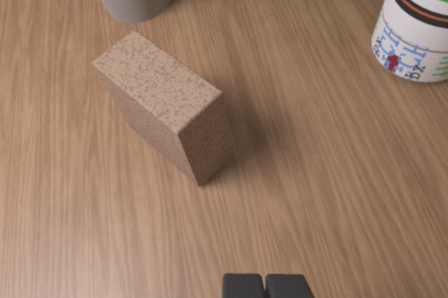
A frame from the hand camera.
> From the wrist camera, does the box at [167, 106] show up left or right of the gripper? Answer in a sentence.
The box at [167, 106] is positioned to the gripper's left.
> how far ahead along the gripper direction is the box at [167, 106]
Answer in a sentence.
Along the tool axis, the box at [167, 106] sits beyond the tool tip by 6.7 cm.
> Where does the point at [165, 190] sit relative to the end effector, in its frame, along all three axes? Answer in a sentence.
To bring the fingertips to the point at [165, 190], the gripper must move 5.1 cm left, 0.9 cm up and 11.8 cm forward.
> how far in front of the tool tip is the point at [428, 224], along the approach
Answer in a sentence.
The along-axis distance from the fingertips to the point at [428, 224] works out to 9.4 cm.
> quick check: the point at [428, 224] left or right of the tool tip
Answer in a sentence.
Relative to my fingers, the point at [428, 224] is on my right.
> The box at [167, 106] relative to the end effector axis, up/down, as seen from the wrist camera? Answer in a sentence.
For the arm to point straight at the box at [167, 106], its up/down shift in the gripper's own frame is 6.1 cm up.
